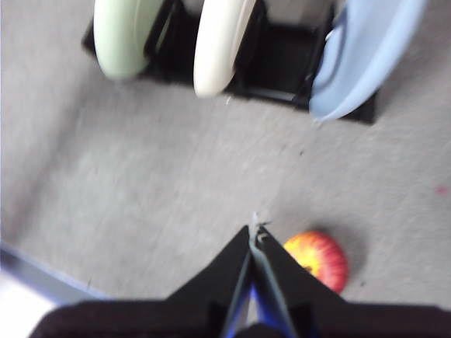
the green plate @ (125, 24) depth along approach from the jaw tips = 0.311 meters
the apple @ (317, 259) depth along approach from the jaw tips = 0.167 meters
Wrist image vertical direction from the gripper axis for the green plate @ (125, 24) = up
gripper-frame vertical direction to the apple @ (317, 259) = down
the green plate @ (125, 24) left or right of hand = left
